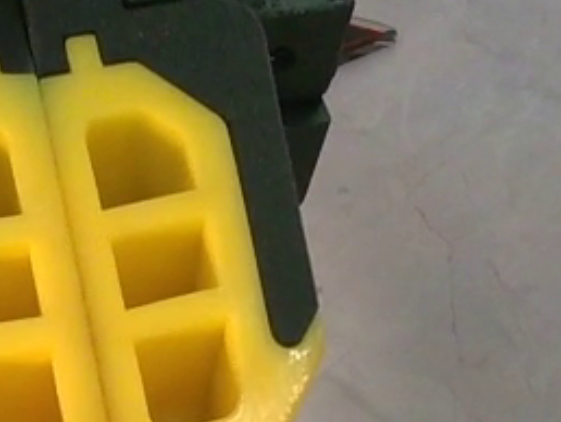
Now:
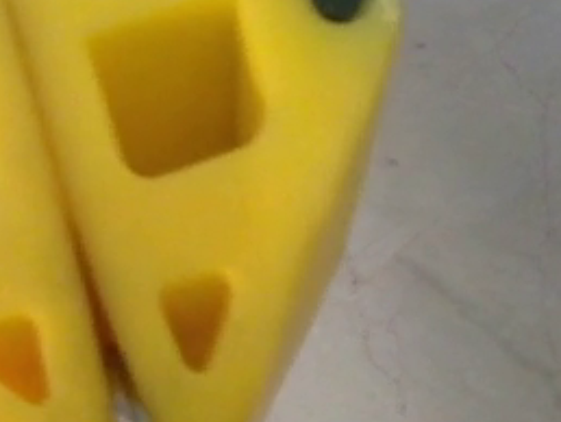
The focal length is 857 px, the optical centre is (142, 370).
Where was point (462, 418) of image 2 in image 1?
out of view
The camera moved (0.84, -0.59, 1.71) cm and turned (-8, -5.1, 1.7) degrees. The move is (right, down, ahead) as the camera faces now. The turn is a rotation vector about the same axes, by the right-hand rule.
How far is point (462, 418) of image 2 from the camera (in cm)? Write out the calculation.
Same point in image 1: out of view, so can't triangulate
Depth by eye ≈ 26.6 cm
